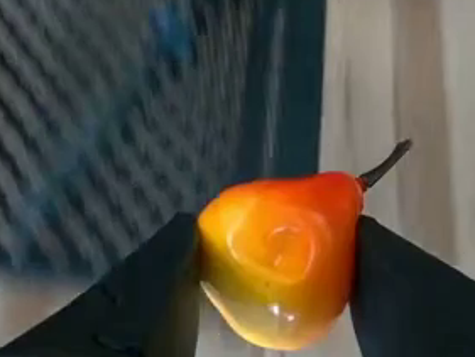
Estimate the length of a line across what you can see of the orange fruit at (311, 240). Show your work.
Actual size ≈ 2.5 cm
Opposite edges: (297, 180), (332, 321)
Apparent size = sqrt((332 - 297)^2 + (321 - 180)^2) = 145 px
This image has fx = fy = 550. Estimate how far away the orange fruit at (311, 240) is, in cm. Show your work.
Distance = focal length * actual size / apparent size = 550 * 2.5 / 145 = 9.5 cm
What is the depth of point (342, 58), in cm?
41.4
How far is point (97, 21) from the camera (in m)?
0.241
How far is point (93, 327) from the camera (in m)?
0.064
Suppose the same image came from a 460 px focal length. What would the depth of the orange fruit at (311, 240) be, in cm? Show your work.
Distance = focal length * actual size / apparent size = 460 * 2.5 / 145 = 7.9 cm
